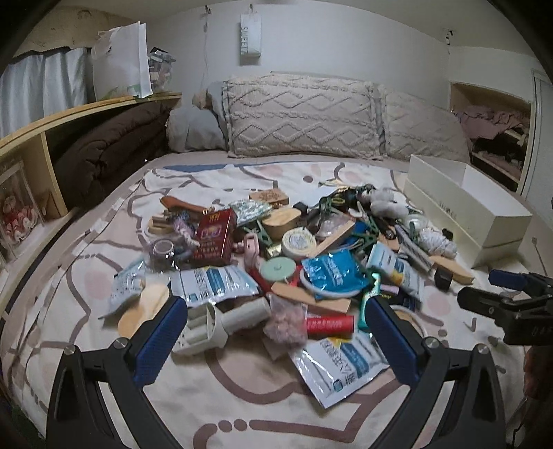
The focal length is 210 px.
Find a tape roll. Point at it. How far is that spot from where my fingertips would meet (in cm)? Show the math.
Where the fingertips would meet: at (274, 292), depth: about 13.1 cm
Tape roll: at (298, 242), depth: about 30.6 cm
Forward = object depth - fingertip depth = 30.6 - 13.1 = 17.5 cm
Right of the fingertips: about 3.5 cm
Down from the fingertips: about -2.7 cm
Straight-line distance = sqrt(forward^2 + right^2 + down^2) = sqrt(17.5^2 + 3.5^2 + (-2.7)^2) = 18.0 cm
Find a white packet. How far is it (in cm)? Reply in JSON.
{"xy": [335, 367], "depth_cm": 16.1}
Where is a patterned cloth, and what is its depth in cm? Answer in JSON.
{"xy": [229, 396], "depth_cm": 14.8}
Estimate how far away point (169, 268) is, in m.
0.266
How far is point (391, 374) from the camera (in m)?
0.153
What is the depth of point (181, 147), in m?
0.825
